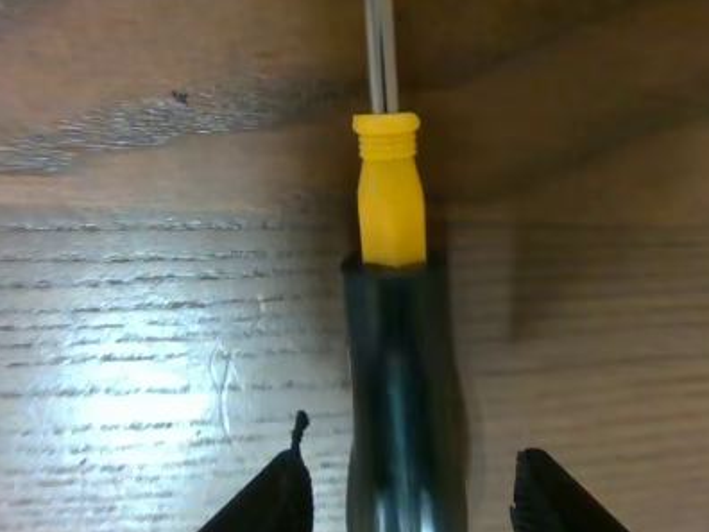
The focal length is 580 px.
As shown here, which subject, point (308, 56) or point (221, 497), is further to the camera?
point (221, 497)

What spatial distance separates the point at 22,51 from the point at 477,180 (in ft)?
0.256

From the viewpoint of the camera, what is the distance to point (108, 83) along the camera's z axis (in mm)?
101

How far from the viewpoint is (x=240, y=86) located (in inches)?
3.96

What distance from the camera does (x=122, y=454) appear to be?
0.398 ft

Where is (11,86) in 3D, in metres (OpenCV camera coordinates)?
(-0.056, -0.029, 0.101)

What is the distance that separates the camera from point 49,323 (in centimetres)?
11.3

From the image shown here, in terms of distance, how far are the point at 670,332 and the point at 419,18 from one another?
79 millimetres

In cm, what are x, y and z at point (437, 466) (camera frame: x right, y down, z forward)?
(1.4, 3.4, 9.7)

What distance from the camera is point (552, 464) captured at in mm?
84

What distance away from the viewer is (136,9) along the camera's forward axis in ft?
0.320

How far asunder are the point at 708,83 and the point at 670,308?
4.4cm

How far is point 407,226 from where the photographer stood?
9.2cm

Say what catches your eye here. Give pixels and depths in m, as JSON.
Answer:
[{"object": "yellow collar", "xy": [392, 206], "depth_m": 0.091}]

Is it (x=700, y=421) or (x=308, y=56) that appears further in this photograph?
(x=700, y=421)

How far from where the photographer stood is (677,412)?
120 mm
